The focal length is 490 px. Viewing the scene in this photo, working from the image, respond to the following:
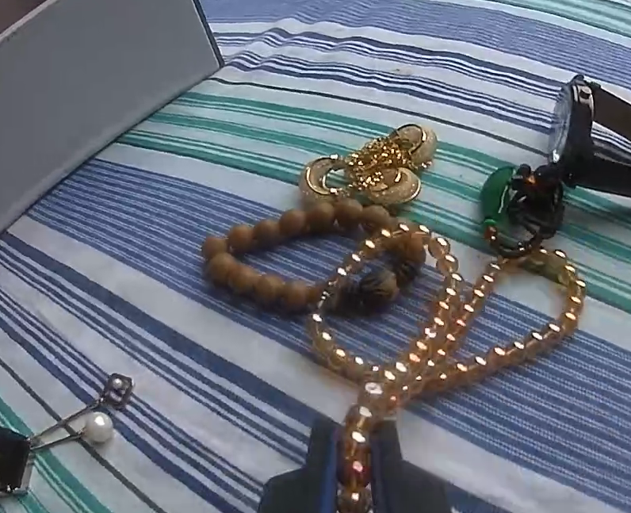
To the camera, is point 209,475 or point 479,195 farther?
point 479,195

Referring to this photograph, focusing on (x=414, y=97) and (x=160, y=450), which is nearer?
(x=160, y=450)

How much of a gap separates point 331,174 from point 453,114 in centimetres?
7.0

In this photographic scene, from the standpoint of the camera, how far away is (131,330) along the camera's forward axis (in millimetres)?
195

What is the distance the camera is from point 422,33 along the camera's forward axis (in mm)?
275

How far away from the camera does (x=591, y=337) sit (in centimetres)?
14.8

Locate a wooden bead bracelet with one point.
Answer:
[278,251]

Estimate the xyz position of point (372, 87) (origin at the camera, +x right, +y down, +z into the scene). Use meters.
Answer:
(0.030, -0.092, 0.251)

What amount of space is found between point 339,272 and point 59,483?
142mm

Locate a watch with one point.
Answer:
(596, 135)

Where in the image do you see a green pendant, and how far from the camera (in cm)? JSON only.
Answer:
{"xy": [496, 199], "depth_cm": 18.3}

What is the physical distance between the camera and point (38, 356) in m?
0.200

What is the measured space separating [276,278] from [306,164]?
0.188 feet

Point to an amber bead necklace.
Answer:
(441, 327)

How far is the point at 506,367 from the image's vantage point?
15.0 cm

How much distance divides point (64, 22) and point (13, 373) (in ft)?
0.599

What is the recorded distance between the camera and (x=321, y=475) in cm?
9.2

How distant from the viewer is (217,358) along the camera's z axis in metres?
0.178

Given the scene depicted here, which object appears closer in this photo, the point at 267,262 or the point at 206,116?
the point at 267,262

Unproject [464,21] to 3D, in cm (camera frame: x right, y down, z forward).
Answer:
(9.2, -15.2, 27.6)

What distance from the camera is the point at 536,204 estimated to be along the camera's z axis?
0.174m
